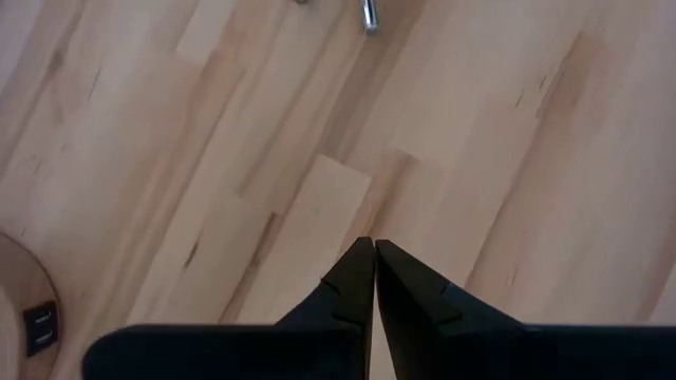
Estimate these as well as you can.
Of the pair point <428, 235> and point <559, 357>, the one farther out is point <428, 235>.
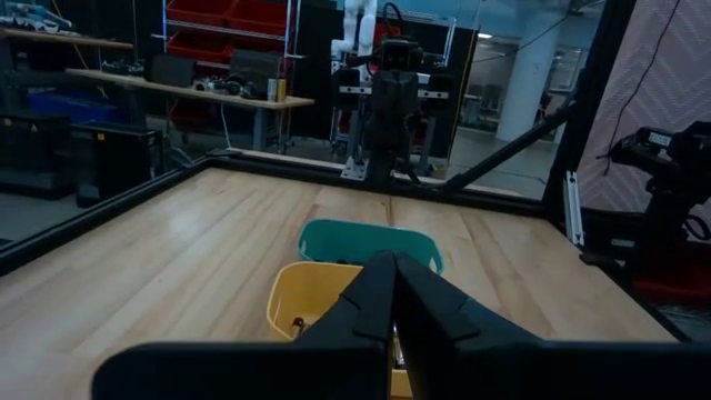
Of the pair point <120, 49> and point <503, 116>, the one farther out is point <503, 116>.
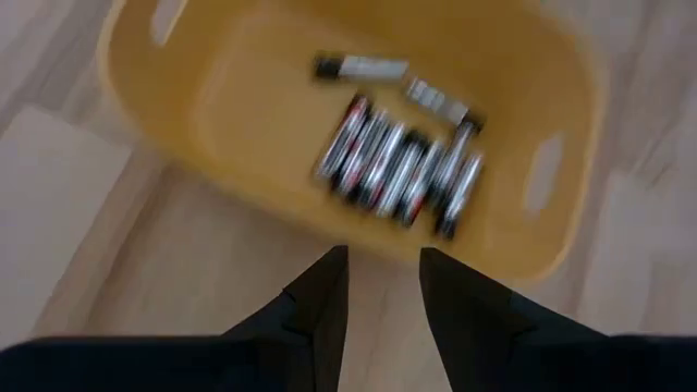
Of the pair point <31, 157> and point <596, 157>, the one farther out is point <596, 157>.
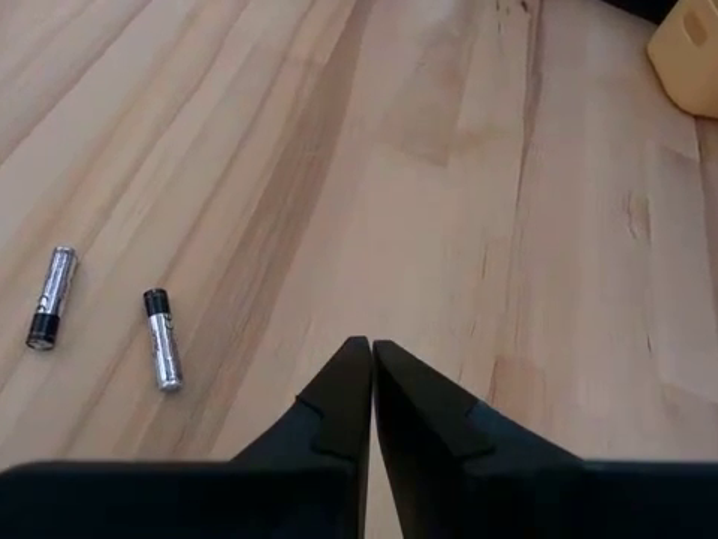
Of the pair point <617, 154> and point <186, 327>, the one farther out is point <617, 154>.
